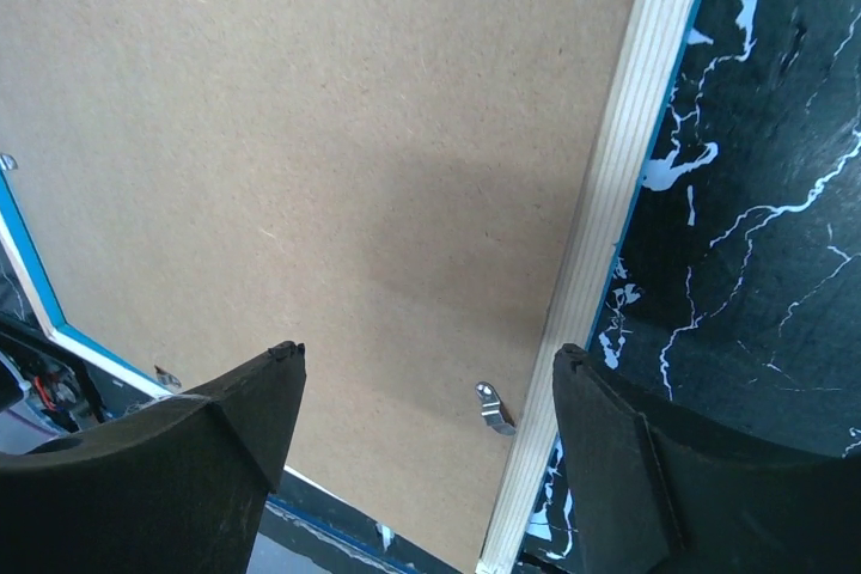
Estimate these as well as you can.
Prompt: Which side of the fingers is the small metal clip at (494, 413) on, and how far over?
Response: right: 1 inch

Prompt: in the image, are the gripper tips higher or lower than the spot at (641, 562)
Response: higher

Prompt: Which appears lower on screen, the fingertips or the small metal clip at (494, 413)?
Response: the small metal clip at (494, 413)

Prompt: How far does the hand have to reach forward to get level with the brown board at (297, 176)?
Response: 2 inches

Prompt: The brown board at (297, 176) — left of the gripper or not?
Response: yes

